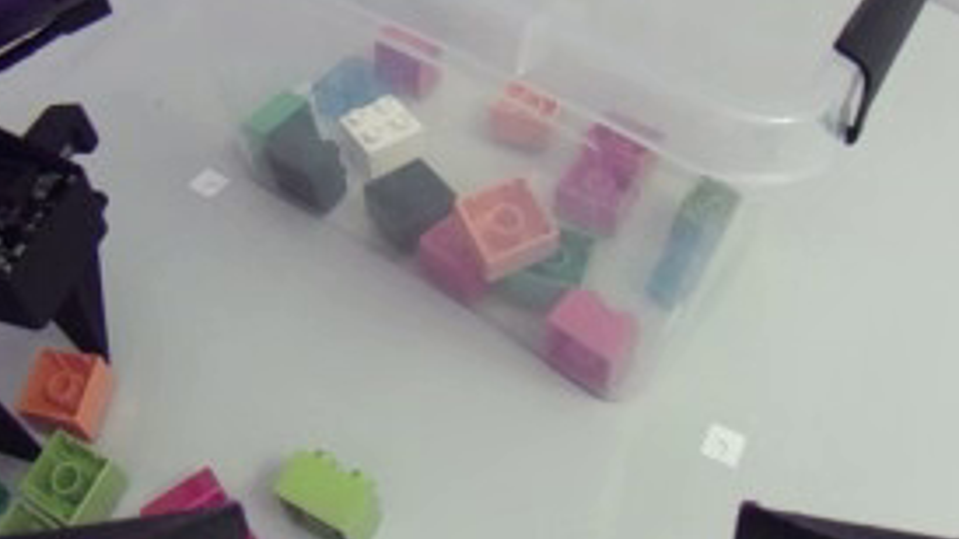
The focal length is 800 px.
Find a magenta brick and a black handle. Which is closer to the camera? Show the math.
Magenta brick: pixel (589, 330), depth ≈ 29.2 cm
Black handle: pixel (869, 43), depth ≈ 17.8 cm
Comparison: 17.8 < 29.2
Closer: black handle
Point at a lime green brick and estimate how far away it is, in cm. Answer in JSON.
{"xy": [327, 495], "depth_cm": 26.4}
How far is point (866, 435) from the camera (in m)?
0.317
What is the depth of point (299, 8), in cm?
24.5
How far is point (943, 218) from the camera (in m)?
0.393
